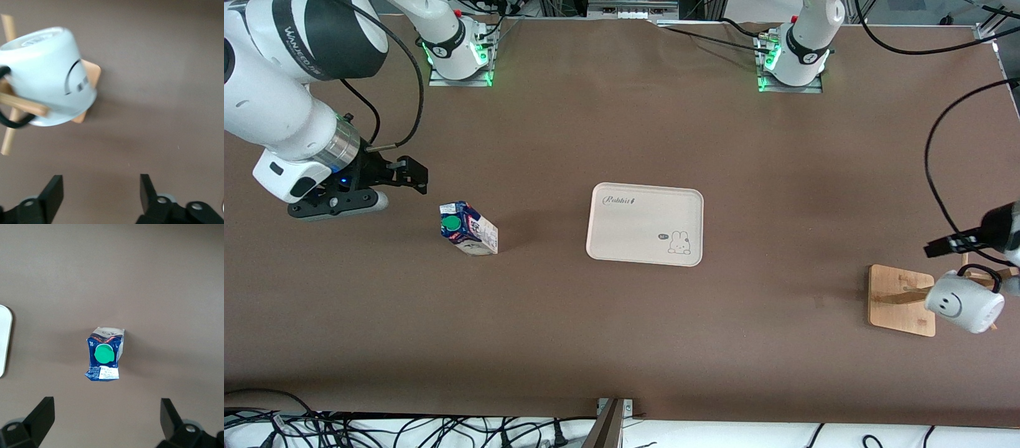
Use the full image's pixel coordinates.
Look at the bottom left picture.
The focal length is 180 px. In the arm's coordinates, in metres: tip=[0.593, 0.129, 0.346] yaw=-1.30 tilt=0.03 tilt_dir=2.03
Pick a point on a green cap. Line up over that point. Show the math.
Green cap: at (103, 354)
Going straight down, the gripper lands at: (116, 361)
Error right in the picture ≈ -0.021 m
Error up in the picture ≈ 0.014 m
Picture right, in the arm's axes = (cos(yaw), sin(yaw)) = (cos(-1.30), sin(-1.30)) = (0.267, -0.964)
Picture up, in the arm's axes = (-sin(yaw), cos(yaw)) = (0.964, 0.267)
Move = error right · picture right + error up · picture up = -0.021 · (0.267, -0.964) + 0.014 · (0.964, 0.267) = (0.008, 0.024) m
Goal = tip + move = (0.593, 0.129) + (0.008, 0.024) = (0.601, 0.153) m
Length of the move = √(0.008² + 0.024²) = 0.025 m
Lined up already (within 0.02 m)? 0.025 ≥ 0.02, so no
